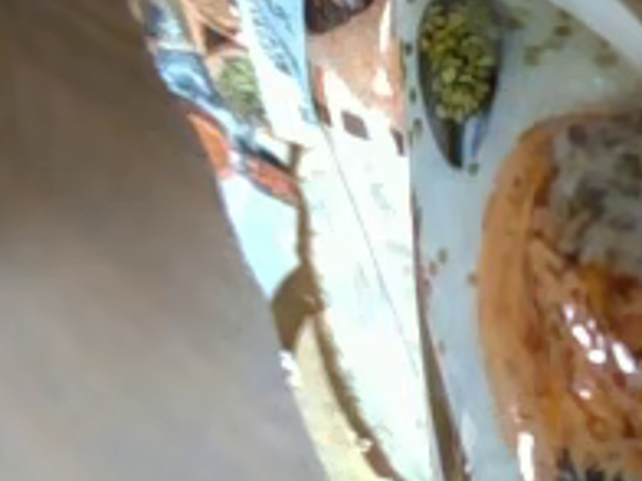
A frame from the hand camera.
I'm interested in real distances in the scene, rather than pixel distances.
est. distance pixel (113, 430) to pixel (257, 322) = 4.4 inches
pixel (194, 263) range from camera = 11.8 inches
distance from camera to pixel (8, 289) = 16.6 inches
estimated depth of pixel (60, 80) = 13.7 inches
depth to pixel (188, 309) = 12.2 inches
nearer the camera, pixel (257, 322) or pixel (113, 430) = pixel (257, 322)
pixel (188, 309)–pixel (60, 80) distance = 3.5 inches
